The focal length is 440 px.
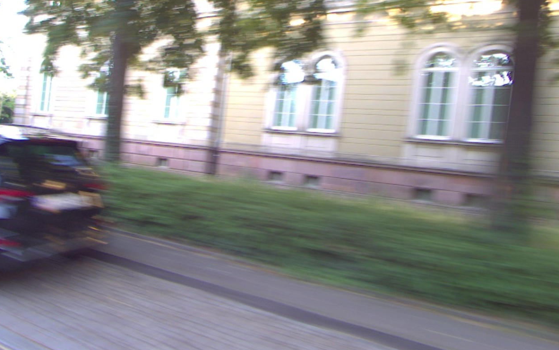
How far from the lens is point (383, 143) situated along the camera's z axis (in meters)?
18.0

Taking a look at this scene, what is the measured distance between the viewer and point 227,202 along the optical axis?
20.8ft

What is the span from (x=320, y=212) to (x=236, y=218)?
1.14 metres

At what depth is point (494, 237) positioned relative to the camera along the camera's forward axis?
15.7ft

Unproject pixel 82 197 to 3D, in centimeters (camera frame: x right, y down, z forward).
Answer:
(-214, 24, 466)

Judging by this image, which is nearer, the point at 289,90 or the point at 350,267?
the point at 350,267

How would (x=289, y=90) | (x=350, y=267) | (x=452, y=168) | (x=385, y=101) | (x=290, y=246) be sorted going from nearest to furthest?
(x=350, y=267) → (x=290, y=246) → (x=289, y=90) → (x=452, y=168) → (x=385, y=101)

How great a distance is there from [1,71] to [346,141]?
23.4m

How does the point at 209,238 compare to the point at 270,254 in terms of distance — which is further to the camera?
the point at 209,238

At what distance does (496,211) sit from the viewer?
218 inches

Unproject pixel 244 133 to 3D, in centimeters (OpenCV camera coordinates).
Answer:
(-165, -188, 2079)

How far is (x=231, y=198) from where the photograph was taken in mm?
6733

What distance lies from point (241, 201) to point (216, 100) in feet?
50.9

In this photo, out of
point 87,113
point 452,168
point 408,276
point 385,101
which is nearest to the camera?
point 408,276

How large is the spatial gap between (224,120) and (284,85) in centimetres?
954

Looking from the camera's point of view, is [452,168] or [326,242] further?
[452,168]

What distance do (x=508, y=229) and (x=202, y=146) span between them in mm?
16784

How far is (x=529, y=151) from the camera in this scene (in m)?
5.41

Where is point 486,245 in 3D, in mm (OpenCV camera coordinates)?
(2238, 734, 4958)

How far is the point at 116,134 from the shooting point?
28.5 ft

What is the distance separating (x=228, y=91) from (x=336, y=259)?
55.0 feet

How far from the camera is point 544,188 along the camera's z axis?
5403 millimetres

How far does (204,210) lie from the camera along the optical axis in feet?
21.5
